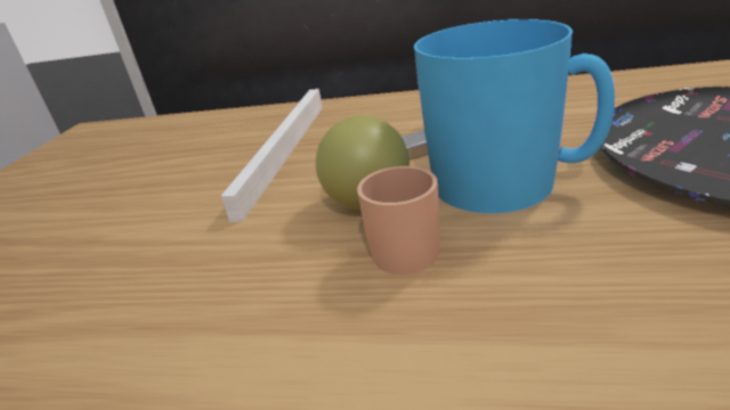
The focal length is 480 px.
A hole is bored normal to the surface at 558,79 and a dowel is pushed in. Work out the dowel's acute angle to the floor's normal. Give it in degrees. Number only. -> 89
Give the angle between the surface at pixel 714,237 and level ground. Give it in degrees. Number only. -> 0
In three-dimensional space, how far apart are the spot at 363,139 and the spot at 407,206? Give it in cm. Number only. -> 7.4
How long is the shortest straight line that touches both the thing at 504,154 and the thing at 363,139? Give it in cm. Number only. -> 1.4
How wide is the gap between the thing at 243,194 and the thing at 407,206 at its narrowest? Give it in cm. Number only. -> 11.2
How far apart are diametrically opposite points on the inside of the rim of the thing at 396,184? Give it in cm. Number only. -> 4.1
